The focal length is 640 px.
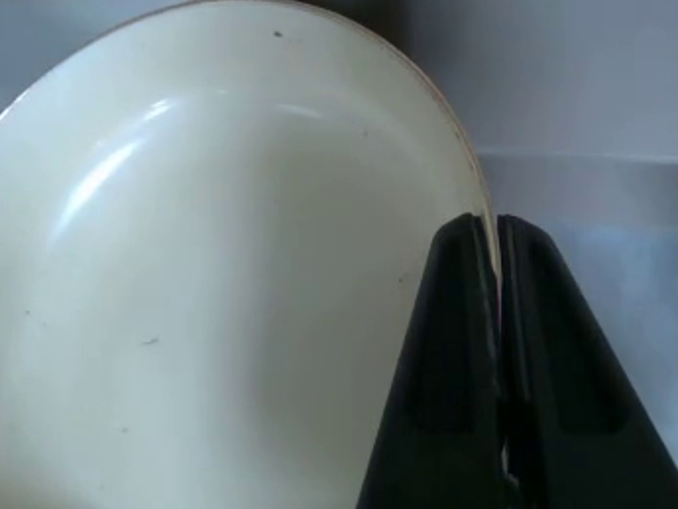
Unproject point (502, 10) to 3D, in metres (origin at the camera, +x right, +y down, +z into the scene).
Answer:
(0.144, -0.215, 0.548)

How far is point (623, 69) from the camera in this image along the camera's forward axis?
506mm

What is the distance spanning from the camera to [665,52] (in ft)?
1.615

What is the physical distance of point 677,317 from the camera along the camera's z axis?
825mm

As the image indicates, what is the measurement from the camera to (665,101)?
0.489m

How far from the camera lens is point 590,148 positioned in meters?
0.512

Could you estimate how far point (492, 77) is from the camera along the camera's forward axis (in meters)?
0.554

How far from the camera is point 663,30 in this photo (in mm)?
495

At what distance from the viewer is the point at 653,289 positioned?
84.1 centimetres

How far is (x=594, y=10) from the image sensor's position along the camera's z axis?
1.710 ft
